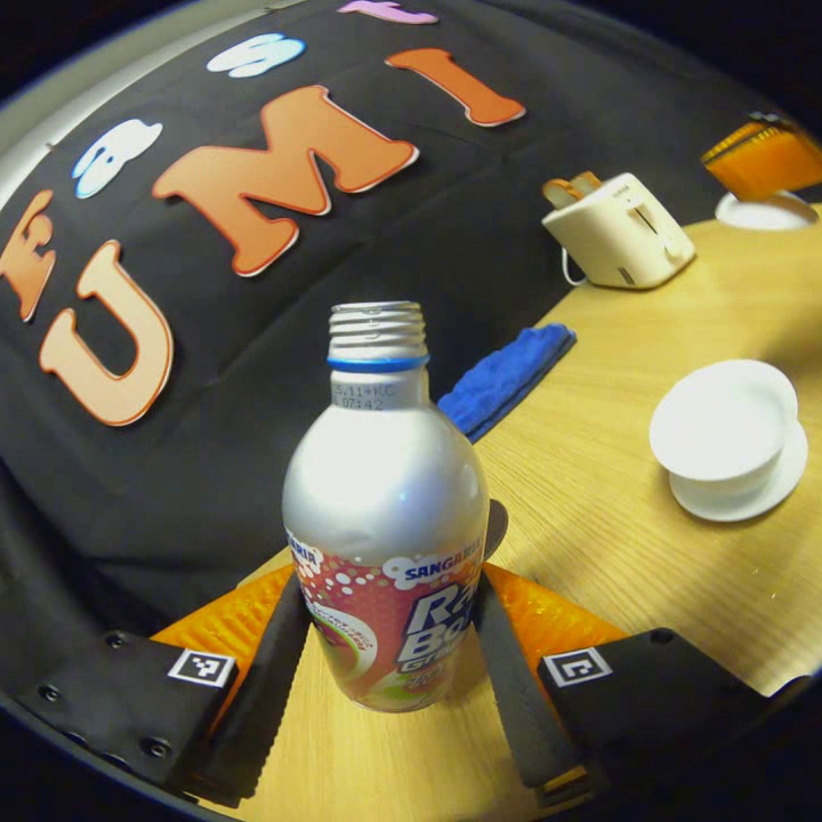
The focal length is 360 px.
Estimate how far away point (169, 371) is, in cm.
49.5
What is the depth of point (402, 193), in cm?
45.1
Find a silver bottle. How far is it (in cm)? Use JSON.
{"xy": [385, 494], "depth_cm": 8.5}
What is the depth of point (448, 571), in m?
0.091
